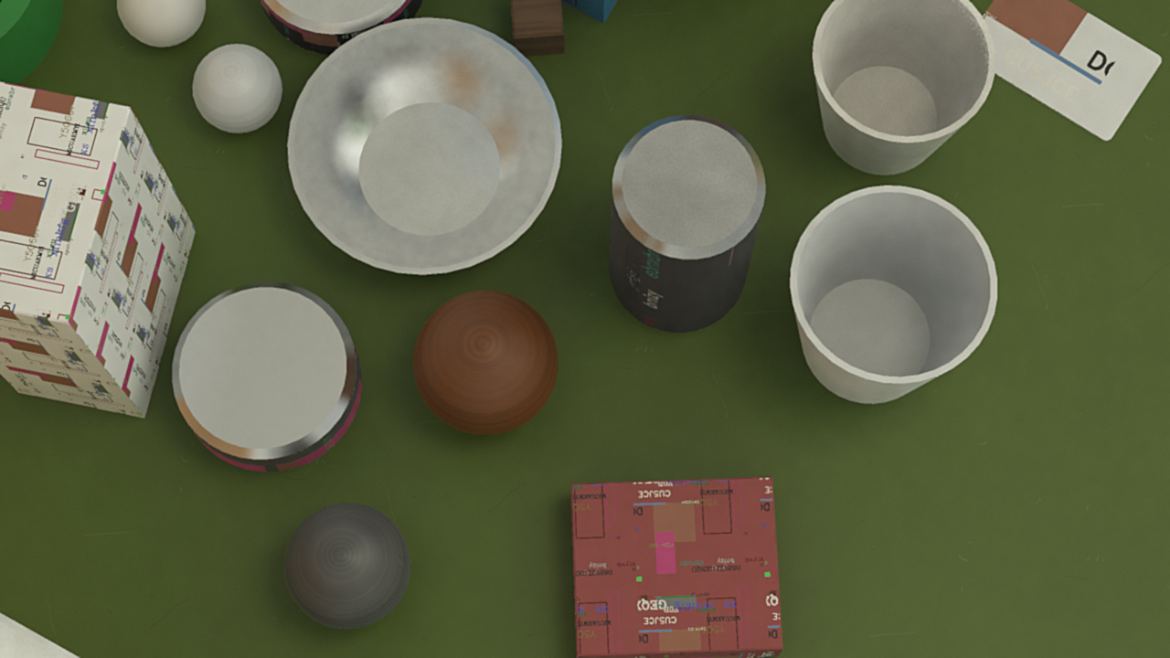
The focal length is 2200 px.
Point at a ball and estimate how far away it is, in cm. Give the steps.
Location: (485, 362)
Edges: (413, 362), (557, 362)
Size in pixels = 557 - 413 = 144 px
True size ≈ 6.5 cm
Distance = focal length × true size / size in pixels = 2200 × 6.5 / 144 = 99.3 cm
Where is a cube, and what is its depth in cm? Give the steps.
Location: (537, 26)
Edges: (513, 28), (562, 25)
Size in pixels = √((562 - 513)² + (28 - 25)²) = 49 px
True size ≈ 2.4 cm
Distance = focal length × true size / size in pixels = 2200 × 2.4 / 49 = 107.8 cm
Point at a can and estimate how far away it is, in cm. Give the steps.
Location: (267, 376)
Edges: (231, 288), (302, 465)
Size in pixels = √((302 - 231)² + (465 - 288)²) = 191 px
True size ≈ 8.8 cm
Distance = focal length × true size / size in pixels = 2200 × 8.8 / 191 = 101.4 cm
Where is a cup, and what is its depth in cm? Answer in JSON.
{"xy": [899, 78], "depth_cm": 108.2}
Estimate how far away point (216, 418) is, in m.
1.002
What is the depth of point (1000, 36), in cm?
109.1
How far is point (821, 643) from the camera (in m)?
1.008
